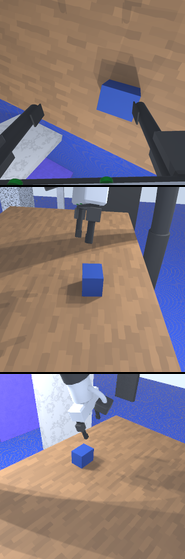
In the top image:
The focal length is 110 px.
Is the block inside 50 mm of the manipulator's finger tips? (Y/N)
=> N
